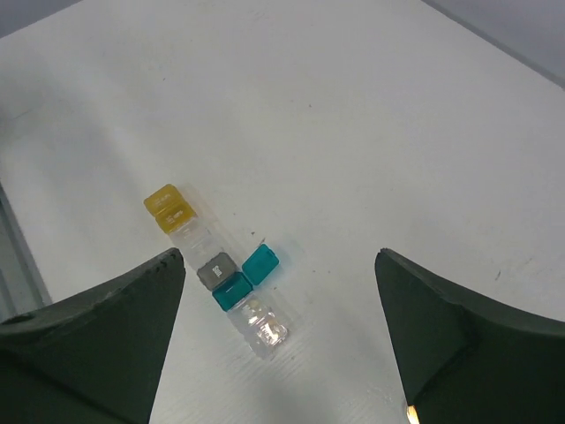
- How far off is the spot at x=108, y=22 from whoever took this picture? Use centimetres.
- approximately 61.1 centimetres
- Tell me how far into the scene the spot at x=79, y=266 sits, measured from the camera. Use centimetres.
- approximately 40.8 centimetres
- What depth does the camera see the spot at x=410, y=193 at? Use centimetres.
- approximately 42.2 centimetres
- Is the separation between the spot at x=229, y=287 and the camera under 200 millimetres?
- nope
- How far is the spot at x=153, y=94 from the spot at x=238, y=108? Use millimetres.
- approximately 140 millimetres
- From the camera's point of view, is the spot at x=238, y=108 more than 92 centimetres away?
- nope
